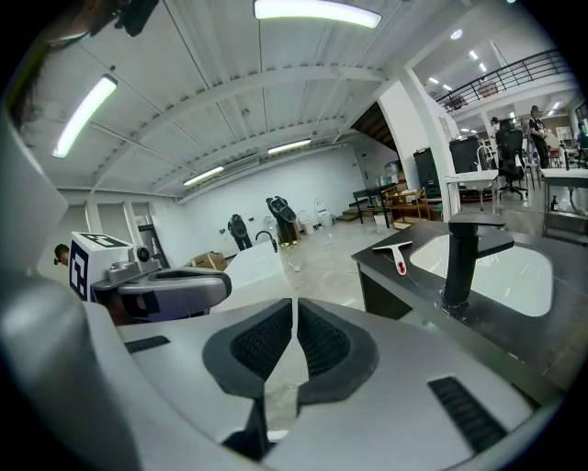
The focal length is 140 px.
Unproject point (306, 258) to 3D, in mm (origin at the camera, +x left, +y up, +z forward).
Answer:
(-204, -526, 2650)

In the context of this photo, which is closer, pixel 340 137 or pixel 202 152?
pixel 202 152

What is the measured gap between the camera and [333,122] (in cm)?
310.5

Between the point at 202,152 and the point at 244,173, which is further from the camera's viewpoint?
the point at 244,173

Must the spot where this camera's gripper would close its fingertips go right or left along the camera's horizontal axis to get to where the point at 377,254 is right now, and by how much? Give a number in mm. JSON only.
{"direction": "right", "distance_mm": 328}

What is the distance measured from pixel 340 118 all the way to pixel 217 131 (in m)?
3.103

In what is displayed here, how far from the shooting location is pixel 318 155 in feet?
14.838

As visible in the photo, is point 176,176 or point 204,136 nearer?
point 204,136

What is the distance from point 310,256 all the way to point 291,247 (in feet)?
3.303

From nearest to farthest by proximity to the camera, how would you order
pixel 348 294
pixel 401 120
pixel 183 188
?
pixel 348 294 < pixel 401 120 < pixel 183 188

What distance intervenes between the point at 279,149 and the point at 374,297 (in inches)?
149.19

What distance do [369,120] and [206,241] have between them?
646.8 centimetres

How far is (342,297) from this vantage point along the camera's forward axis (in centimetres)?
134.8

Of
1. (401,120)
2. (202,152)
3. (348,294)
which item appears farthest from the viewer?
(202,152)

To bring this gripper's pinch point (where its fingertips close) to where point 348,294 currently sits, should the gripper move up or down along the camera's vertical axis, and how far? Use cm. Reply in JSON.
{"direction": "down", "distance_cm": 61.8}

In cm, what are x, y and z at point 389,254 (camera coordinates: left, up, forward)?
(-35.1, -8.5, 46.4)

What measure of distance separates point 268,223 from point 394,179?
3.976 meters

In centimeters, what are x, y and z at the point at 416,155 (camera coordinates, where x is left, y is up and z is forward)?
(-229.5, 145.8, 194.8)

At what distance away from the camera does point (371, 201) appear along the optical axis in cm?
339.6

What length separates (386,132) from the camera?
119.05 inches

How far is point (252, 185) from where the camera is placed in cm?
446.1

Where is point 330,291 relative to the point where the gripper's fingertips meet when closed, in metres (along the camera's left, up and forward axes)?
(-0.409, -0.642, 1.424)

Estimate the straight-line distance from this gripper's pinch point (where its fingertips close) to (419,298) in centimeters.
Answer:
33.5

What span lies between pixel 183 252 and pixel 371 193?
5.564 m

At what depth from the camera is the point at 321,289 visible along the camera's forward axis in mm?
1623

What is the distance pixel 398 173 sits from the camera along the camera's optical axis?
2.929m

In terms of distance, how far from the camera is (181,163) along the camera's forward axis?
8.433 ft
